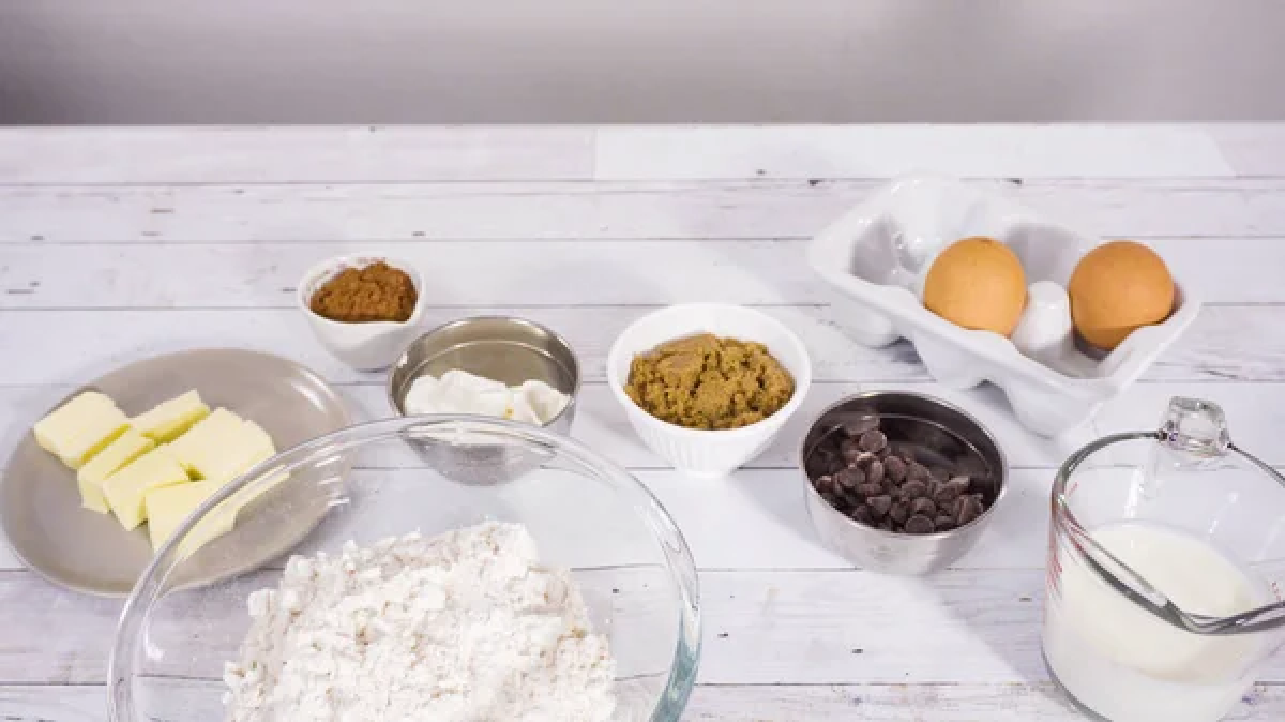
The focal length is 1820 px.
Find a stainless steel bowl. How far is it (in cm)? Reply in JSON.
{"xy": [926, 444], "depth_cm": 78.2}
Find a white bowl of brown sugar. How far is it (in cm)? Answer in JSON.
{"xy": [707, 384], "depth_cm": 78.7}
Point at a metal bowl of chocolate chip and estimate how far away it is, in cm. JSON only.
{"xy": [900, 480], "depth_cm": 74.6}
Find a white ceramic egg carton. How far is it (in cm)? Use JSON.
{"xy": [954, 352], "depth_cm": 80.4}
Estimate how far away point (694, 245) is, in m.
0.918
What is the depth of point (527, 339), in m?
0.829
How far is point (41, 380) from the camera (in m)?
0.845
